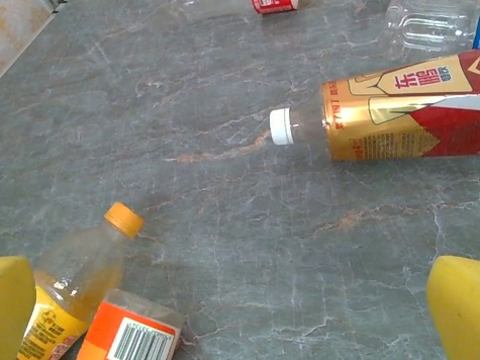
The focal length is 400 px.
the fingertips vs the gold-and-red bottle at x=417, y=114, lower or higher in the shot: lower
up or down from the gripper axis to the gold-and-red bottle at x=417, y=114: down
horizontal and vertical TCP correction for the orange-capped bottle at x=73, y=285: 0.11 m left, then 0.16 m down
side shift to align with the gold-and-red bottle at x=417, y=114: 0.13 m right
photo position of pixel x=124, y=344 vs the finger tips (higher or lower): lower
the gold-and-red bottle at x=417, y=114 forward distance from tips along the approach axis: 0.18 m
